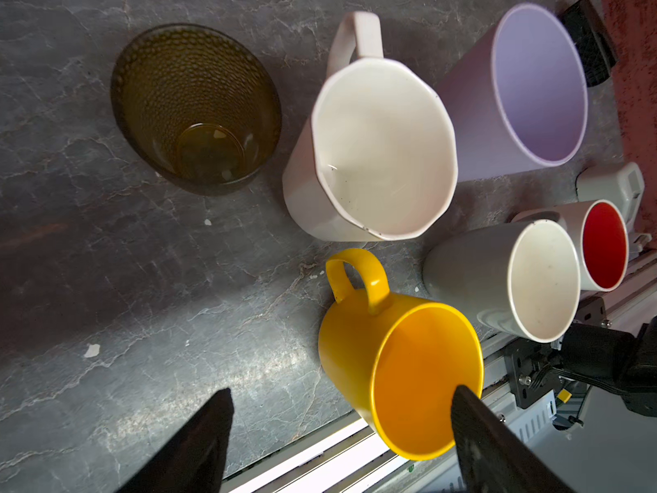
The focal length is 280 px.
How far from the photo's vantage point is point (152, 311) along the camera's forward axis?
195 millimetres

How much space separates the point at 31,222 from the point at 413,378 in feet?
0.863

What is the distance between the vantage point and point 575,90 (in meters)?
0.170

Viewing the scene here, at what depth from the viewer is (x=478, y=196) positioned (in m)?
0.305

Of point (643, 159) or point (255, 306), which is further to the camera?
point (643, 159)

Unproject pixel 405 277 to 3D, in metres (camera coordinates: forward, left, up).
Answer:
(0.268, -0.076, -0.028)

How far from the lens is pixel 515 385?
0.308 meters

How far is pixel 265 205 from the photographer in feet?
0.731

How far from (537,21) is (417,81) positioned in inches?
3.63

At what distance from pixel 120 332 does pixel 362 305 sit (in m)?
0.160

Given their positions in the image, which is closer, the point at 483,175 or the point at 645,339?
the point at 483,175

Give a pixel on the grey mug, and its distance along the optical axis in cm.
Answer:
(539, 277), 21.6 cm

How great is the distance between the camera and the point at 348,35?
159mm

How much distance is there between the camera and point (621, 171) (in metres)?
0.335

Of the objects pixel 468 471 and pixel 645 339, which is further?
pixel 645 339

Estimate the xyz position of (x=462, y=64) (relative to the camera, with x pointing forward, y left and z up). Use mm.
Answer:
(164, -82, 103)

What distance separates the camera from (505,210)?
320 millimetres

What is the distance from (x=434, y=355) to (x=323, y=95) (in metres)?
0.172

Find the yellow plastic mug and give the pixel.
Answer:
[398, 367]
